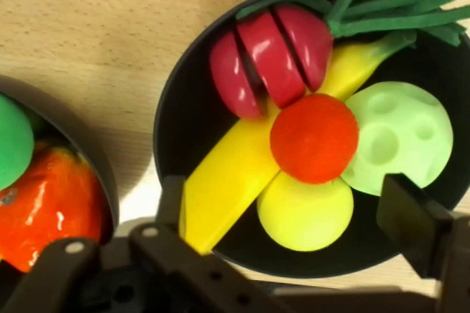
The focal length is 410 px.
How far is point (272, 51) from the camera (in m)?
0.193
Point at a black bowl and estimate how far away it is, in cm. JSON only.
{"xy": [186, 123], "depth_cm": 24.4}
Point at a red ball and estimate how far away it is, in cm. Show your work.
Position in the image: (314, 139)
Opposite edges: (292, 177), (336, 99)
Size in the image = √((336 − 292)² + (177 − 99)²) = 90 px
Physical size ≈ 4.5 cm
Depth = focal length × physical size ÷ size in the image = 410 × 4.5 ÷ 90 = 20.5 cm
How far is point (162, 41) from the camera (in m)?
0.260
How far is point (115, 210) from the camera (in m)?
0.253
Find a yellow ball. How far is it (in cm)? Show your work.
Position in the image: (306, 219)
Opposite edges: (257, 207), (351, 218)
Size in the image = √((351 − 257)² + (218 − 207)²) = 95 px
Physical size ≈ 6.0 cm
Depth = focal length × physical size ÷ size in the image = 410 × 6.0 ÷ 95 = 25.9 cm
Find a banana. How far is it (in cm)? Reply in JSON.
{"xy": [228, 183], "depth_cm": 23.1}
